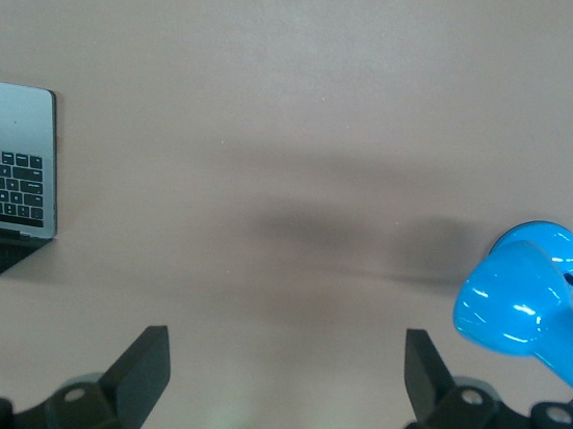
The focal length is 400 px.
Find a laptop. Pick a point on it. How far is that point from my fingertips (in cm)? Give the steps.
Where the fingertips would meet: at (291, 338), depth ≈ 16.4 cm
Laptop: at (18, 112), depth ≈ 53.0 cm
Forward = object depth - fingertip depth = 53.0 - 16.4 = 36.6 cm
Right of the fingertips ≈ -38.8 cm
Down from the fingertips ≈ -16.5 cm
Straight-line distance = sqrt(forward^2 + right^2 + down^2) = sqrt(36.6^2 + (-38.8)^2 + (-16.5)^2) = 55.8 cm
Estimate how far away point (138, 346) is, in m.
0.131
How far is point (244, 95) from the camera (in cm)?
53.5
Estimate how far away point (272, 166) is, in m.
0.558
